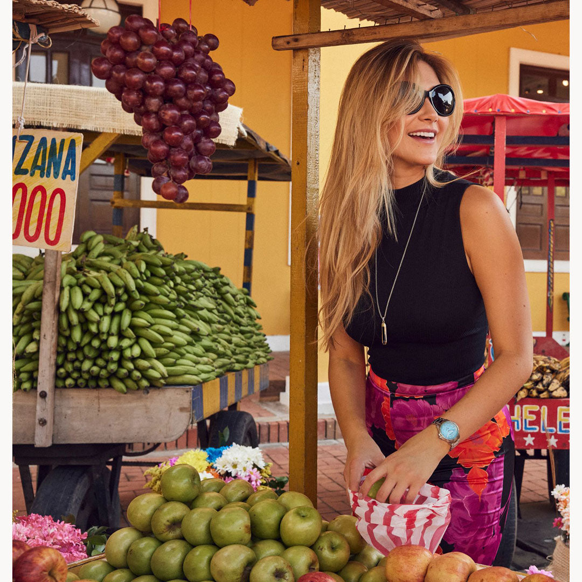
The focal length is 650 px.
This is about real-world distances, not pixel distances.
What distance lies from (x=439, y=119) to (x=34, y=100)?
2055mm

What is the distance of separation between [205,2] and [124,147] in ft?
12.7

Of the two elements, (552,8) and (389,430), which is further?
(389,430)

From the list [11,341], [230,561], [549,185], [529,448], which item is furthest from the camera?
[549,185]

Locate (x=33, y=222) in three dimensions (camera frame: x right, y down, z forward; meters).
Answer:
(-0.91, -0.24, 2.29)

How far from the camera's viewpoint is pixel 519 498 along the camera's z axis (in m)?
4.50

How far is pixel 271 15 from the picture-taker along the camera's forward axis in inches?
313

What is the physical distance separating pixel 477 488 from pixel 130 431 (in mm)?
1816

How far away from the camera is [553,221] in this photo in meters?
6.44

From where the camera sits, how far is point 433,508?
137cm

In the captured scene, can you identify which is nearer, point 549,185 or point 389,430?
point 389,430

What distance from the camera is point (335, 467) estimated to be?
17.0 feet

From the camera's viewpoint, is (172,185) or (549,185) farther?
(549,185)

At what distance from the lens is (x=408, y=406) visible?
1.71 m

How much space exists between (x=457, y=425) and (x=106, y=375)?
77.3 inches

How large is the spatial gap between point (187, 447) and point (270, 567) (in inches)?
168

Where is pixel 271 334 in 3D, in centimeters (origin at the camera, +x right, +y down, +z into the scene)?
(-25, 55, 815)

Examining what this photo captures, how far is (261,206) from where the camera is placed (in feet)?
26.5

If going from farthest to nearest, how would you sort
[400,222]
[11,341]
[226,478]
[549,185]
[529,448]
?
[549,185] → [529,448] → [226,478] → [400,222] → [11,341]

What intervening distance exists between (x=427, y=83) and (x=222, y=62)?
6623mm

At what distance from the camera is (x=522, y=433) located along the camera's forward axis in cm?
390

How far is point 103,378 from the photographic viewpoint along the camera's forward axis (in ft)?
9.96

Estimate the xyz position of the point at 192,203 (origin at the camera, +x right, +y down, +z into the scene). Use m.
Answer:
(-0.71, -0.63, 4.65)
